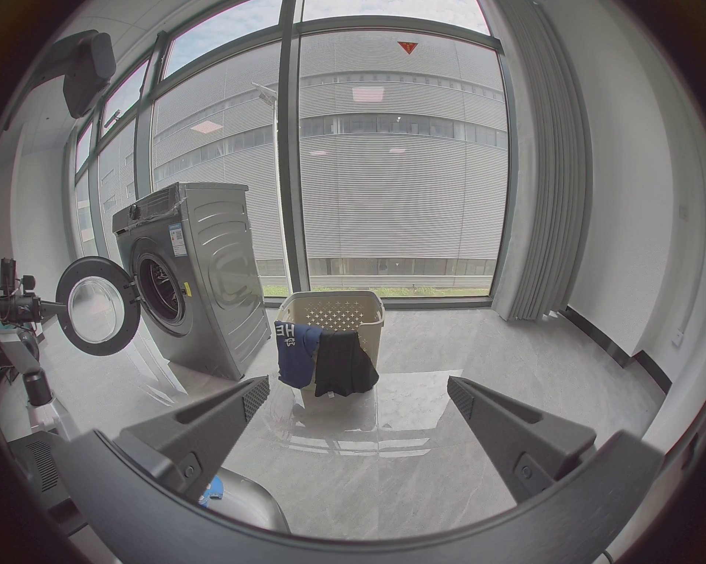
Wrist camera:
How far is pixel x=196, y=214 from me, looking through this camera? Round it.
51 cm.
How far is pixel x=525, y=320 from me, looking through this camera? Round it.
107 cm.
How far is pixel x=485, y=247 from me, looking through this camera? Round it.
120 cm.
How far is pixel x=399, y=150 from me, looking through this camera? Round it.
101 cm.
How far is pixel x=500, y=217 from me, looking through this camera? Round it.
111 cm.
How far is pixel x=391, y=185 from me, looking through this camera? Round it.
109 cm.
